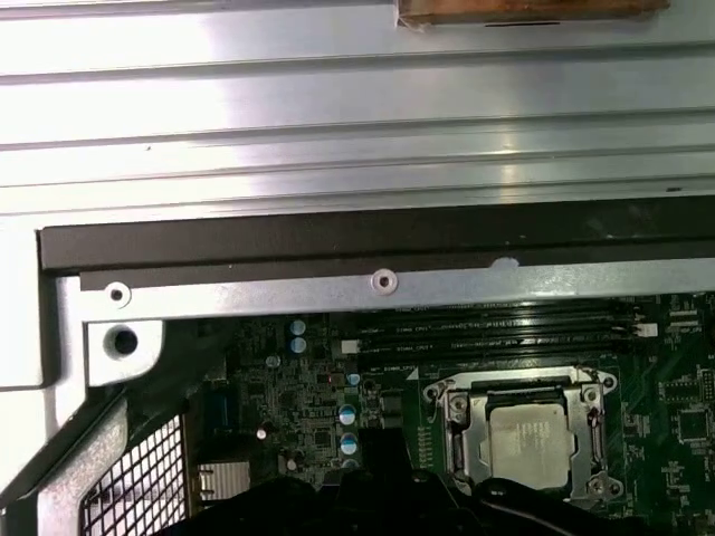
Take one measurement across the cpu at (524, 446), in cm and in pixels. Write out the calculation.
Real size ≈ 4.3 cm
Edge pixels: (489, 446), (573, 446)
Apparent size = 573 - 489 = 84 px
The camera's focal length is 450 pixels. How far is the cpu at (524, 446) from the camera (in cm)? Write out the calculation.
Distance = focal length × real size / apparent size = 450 × 4.3 / 84 = 23.0 cm
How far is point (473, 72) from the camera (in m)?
0.260
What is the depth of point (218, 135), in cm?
25.5
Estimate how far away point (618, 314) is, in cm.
22.8
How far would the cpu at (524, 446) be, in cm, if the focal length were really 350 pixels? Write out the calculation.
Distance = focal length × real size / apparent size = 350 × 4.3 / 84 = 17.9 cm
